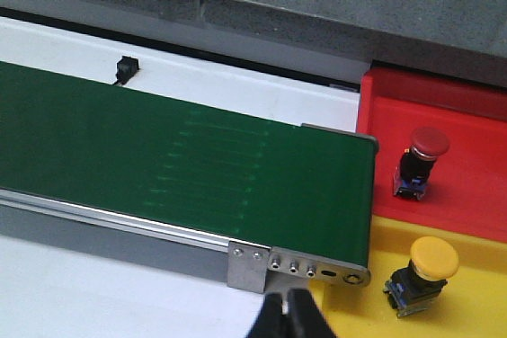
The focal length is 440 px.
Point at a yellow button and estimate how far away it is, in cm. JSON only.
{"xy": [434, 256], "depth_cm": 34.5}
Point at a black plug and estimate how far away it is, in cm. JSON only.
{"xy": [127, 66], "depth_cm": 55.8}
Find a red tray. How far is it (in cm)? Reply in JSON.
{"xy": [502, 186], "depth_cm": 51.1}
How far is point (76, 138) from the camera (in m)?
0.391
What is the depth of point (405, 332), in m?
0.385
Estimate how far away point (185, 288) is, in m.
0.390
